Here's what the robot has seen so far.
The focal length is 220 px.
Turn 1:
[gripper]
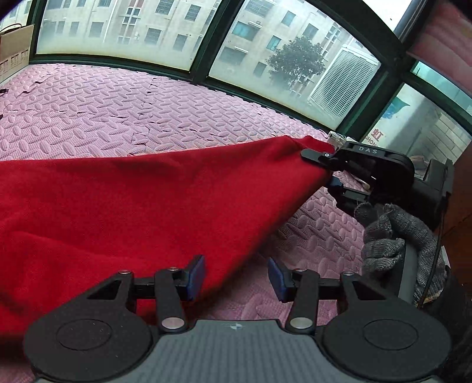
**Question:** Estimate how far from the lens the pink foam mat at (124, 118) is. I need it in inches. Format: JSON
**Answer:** {"estimate_in": 11.5}

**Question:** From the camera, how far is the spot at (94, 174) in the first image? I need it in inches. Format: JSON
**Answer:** {"estimate_in": 6.5}

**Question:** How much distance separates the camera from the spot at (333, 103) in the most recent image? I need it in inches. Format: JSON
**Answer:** {"estimate_in": 28.1}

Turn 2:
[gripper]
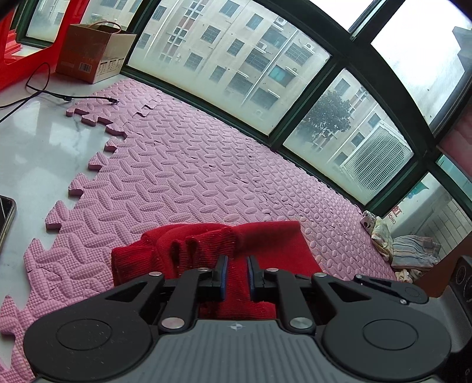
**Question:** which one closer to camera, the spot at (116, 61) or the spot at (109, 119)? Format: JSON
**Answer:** {"estimate": "spot at (109, 119)"}

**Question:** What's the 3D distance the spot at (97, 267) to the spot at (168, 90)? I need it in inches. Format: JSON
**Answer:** {"estimate_in": 23.5}

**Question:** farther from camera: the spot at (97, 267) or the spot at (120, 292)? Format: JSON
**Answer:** {"estimate": "spot at (97, 267)"}

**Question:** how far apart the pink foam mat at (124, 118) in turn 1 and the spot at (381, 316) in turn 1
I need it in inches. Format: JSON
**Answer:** {"estimate_in": 14.7}

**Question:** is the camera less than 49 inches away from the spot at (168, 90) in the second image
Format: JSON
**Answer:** {"estimate": true}

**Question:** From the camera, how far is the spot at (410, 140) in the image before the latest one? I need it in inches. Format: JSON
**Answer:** {"estimate_in": 31.9}

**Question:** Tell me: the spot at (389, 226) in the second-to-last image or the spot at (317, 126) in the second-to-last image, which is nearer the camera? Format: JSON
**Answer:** {"estimate": "spot at (389, 226) in the second-to-last image"}

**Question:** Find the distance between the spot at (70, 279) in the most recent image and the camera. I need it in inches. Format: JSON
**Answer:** {"estimate_in": 5.5}

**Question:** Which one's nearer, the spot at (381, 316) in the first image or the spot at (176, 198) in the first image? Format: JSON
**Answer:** {"estimate": "spot at (381, 316) in the first image"}

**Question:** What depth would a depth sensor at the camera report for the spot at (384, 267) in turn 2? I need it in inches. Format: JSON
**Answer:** {"estimate_in": 23.0}

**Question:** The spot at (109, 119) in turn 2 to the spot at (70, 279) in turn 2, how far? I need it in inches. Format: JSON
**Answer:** {"estimate_in": 11.9}

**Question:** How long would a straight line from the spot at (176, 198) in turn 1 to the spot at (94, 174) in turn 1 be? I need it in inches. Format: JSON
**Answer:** {"estimate_in": 3.2}

